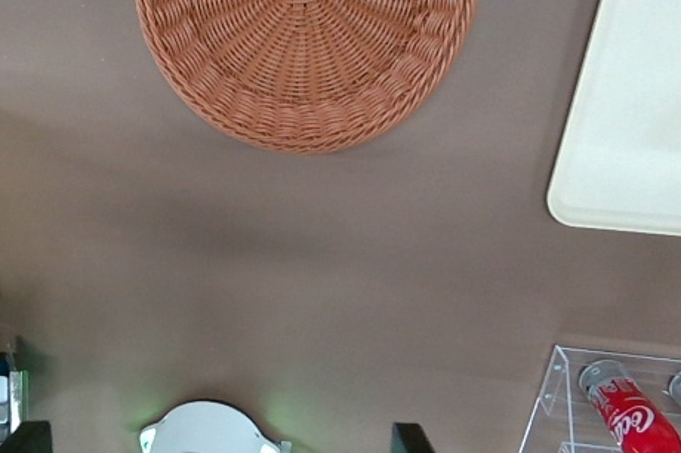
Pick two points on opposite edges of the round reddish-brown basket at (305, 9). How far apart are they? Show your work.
Actual span ≈ 28.6 cm
Edge pixels: (139, 19), (470, 19)
Span in pixels = 470 - 139 = 331 px
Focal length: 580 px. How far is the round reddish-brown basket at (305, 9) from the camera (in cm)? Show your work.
Distance from the camera = focal length × actual span / span in pixels = 580 × 28.6 / 331 = 50.1 cm
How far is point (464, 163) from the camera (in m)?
0.59
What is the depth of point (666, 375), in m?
0.66
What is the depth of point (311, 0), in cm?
53.0
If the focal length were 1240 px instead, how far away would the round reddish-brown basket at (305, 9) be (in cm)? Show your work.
Distance from the camera = focal length × actual span / span in pixels = 1240 × 28.6 / 331 = 107.1 cm
